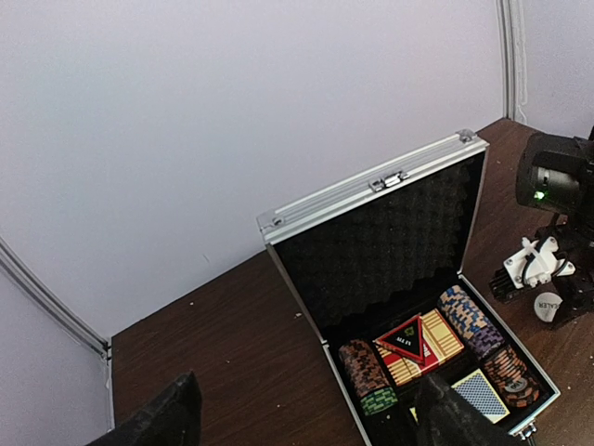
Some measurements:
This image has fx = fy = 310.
How far away does the case at (368, 250) sit from the point where this was shot?
Answer:
29 centimeters
Estimate the left/right move needed to align the gripper with the case at (368, 250).
Answer:
6 centimeters to the right
